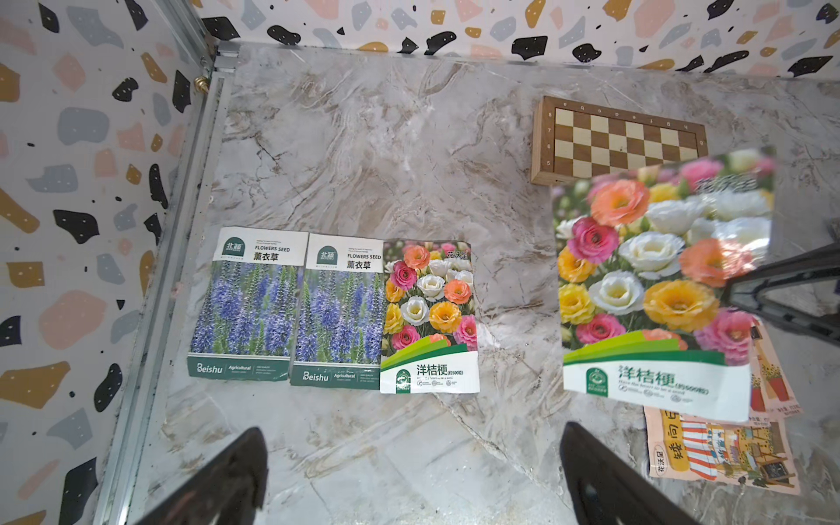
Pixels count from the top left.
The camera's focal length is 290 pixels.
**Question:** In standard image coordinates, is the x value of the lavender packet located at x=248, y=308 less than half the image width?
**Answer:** Yes

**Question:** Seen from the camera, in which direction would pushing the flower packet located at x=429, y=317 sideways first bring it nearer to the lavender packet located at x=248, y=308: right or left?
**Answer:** Left

